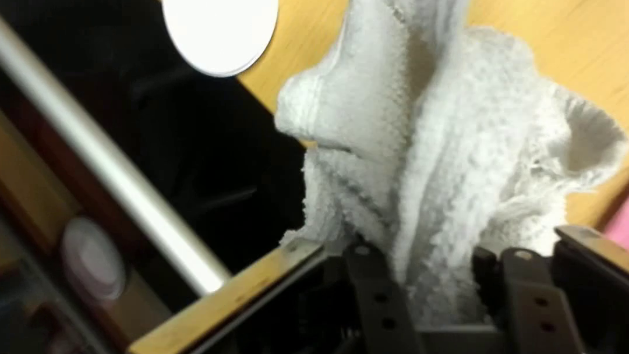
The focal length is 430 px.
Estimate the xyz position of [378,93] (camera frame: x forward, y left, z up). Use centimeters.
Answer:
(12.8, -1.9, 2.5)

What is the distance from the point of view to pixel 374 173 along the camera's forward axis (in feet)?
0.423

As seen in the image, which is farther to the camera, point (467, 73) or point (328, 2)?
point (328, 2)

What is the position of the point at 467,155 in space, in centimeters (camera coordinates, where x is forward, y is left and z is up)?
(11.9, -4.2, 0.6)

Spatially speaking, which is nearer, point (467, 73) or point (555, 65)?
point (467, 73)

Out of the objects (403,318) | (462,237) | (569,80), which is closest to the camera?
(403,318)

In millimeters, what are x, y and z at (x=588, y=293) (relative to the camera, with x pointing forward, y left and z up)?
(116, -74, -32)

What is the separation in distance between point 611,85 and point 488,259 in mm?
339

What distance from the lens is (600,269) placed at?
0.364ft

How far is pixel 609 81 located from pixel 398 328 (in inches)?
15.26

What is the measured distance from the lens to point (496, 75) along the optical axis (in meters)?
0.124

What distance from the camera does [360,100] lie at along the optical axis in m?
0.131

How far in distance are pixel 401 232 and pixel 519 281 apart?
0.033 meters

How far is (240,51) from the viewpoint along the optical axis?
53.4cm

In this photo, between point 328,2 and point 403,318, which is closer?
point 403,318

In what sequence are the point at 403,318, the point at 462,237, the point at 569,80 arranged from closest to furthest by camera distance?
the point at 403,318 < the point at 462,237 < the point at 569,80

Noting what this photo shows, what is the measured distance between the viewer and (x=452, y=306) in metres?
0.120

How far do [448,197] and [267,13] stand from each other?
445 mm

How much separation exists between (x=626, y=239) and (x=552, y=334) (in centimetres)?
38.3

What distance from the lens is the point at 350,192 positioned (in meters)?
0.134

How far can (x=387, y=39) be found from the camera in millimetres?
129

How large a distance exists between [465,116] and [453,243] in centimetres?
3.6

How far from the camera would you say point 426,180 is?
4.80 inches
